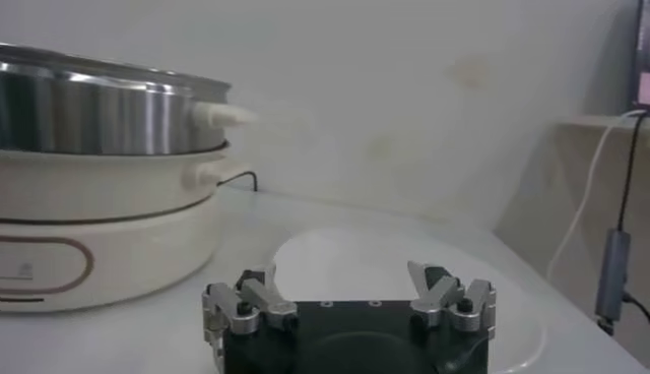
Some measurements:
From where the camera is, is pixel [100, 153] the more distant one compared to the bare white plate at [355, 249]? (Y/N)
N
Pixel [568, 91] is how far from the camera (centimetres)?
67.7 cm
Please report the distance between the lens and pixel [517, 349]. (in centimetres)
31.2 cm
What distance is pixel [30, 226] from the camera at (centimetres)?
26.2 cm
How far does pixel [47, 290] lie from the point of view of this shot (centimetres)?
27.3 cm
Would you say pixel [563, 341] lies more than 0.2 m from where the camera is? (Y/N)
Y
